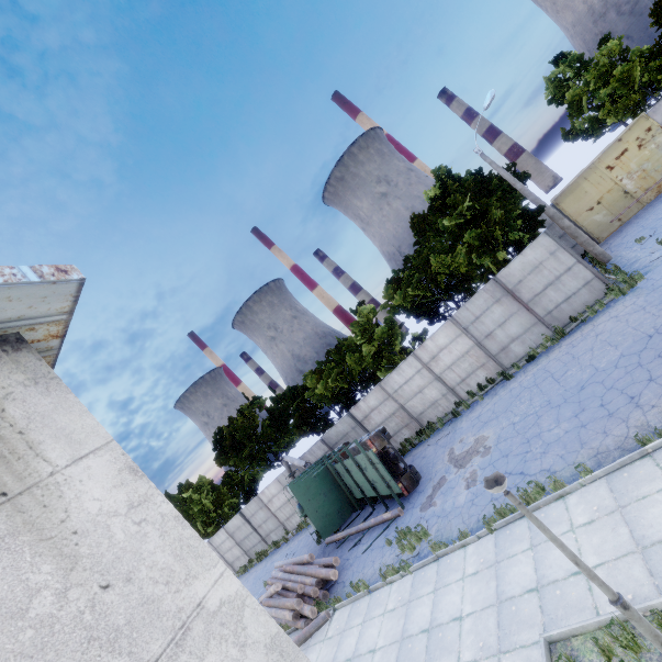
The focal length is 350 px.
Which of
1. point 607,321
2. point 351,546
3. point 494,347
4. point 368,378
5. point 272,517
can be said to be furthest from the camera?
point 272,517

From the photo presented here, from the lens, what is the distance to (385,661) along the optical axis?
28.3ft

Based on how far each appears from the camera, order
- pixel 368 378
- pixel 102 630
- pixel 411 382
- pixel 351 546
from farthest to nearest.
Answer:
1. pixel 368 378
2. pixel 411 382
3. pixel 351 546
4. pixel 102 630

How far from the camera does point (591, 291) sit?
15300 mm

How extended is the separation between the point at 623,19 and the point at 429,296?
281 ft

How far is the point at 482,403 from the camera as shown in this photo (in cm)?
1664

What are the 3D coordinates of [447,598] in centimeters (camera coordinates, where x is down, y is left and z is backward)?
(661, -287, -867)

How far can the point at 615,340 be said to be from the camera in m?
11.8

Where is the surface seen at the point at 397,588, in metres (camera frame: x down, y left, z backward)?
(7.77, -2.02, -10.55)

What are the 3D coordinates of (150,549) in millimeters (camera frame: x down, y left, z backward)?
(1587, 1307, -2516)

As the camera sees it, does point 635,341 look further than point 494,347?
No

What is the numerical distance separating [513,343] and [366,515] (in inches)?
434

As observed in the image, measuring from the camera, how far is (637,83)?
24798 millimetres

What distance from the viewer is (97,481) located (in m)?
2.60

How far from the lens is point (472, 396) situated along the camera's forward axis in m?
17.9

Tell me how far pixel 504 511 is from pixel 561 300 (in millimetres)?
10657

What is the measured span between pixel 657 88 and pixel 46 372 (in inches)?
1438

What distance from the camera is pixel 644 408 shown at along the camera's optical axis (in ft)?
27.8

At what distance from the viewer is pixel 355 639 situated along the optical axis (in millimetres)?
10262

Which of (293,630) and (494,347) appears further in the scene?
(494,347)

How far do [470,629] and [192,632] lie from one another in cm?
774

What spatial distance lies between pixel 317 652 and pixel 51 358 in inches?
509

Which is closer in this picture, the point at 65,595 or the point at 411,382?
the point at 65,595
